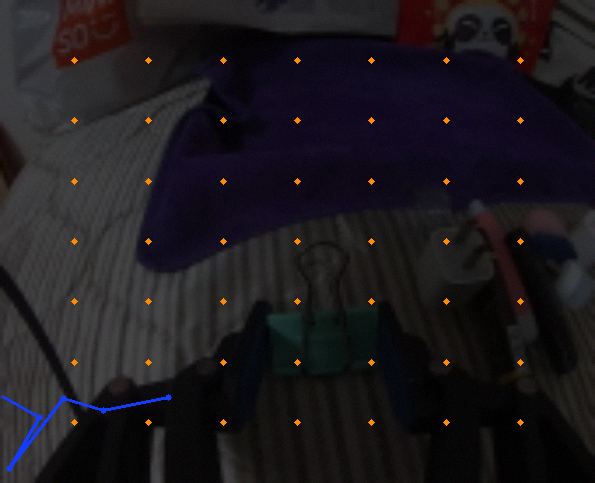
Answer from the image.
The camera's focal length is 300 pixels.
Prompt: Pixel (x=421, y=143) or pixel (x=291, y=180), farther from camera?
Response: Pixel (x=421, y=143)

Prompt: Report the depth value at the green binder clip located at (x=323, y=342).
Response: 4.2 inches

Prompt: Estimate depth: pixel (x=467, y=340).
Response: 4.5 inches

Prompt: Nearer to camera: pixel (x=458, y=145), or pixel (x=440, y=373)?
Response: Pixel (x=440, y=373)

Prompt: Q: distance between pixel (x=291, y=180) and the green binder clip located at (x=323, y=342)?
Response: 3.0 inches

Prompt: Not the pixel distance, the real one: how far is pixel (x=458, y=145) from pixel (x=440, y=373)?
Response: 7.3 inches

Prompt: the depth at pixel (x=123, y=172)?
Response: 7.7 inches

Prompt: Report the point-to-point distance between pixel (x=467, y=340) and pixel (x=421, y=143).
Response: 5.6 inches

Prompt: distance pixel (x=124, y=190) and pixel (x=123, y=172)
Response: 0.9 inches

